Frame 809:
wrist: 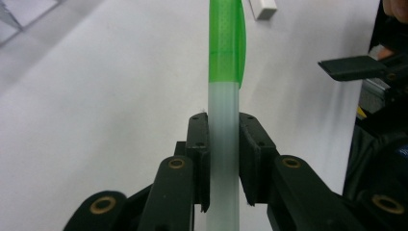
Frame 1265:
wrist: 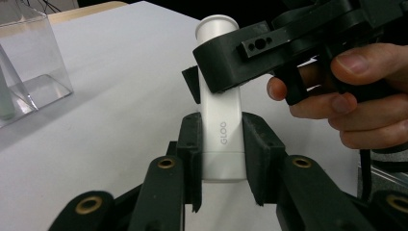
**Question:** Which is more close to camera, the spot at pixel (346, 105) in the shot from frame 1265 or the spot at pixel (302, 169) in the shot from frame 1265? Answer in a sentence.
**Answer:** Looking at the spot at pixel (346, 105) in the shot from frame 1265 and the spot at pixel (302, 169) in the shot from frame 1265, what sits nearer the lens is the spot at pixel (302, 169) in the shot from frame 1265.

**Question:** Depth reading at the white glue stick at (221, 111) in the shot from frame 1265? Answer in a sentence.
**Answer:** From where the picture was taken, the white glue stick at (221, 111) in the shot from frame 1265 is about 8.8cm away.

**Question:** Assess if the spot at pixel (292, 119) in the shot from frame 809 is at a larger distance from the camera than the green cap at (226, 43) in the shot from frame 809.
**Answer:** Yes.

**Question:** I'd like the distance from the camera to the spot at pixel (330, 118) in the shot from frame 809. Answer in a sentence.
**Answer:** From where the picture was taken, the spot at pixel (330, 118) in the shot from frame 809 is about 22.1cm away.

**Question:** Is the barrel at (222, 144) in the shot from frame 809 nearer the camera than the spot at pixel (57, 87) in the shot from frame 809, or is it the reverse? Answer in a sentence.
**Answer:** Looking at the barrel at (222, 144) in the shot from frame 809 and the spot at pixel (57, 87) in the shot from frame 809, the camera sits closer to the barrel at (222, 144) in the shot from frame 809.

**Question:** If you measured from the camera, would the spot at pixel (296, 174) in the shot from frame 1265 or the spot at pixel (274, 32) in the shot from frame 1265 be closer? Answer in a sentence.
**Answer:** The spot at pixel (296, 174) in the shot from frame 1265 and the spot at pixel (274, 32) in the shot from frame 1265 differ in depth, and the closer of them is the spot at pixel (296, 174) in the shot from frame 1265.

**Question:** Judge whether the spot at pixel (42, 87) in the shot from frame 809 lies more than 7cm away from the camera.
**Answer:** Yes.

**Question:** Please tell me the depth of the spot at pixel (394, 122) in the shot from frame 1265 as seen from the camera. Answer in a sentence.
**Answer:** Looking through the camera, the spot at pixel (394, 122) in the shot from frame 1265 is about 13.3cm away.

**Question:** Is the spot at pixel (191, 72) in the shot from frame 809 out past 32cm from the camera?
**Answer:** No.

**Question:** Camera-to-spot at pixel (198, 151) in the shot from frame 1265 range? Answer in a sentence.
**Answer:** The image puts the spot at pixel (198, 151) in the shot from frame 1265 at a depth of 7.0cm.

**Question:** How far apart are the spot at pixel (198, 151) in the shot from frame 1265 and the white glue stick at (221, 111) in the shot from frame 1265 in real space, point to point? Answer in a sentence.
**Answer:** A string stretched from the spot at pixel (198, 151) in the shot from frame 1265 to the white glue stick at (221, 111) in the shot from frame 1265 would measure 2.5cm.

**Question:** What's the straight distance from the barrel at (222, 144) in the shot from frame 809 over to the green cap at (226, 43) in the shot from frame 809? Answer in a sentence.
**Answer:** The green cap at (226, 43) in the shot from frame 809 lies at a distance from the barrel at (222, 144) in the shot from frame 809 of about 3.9cm.

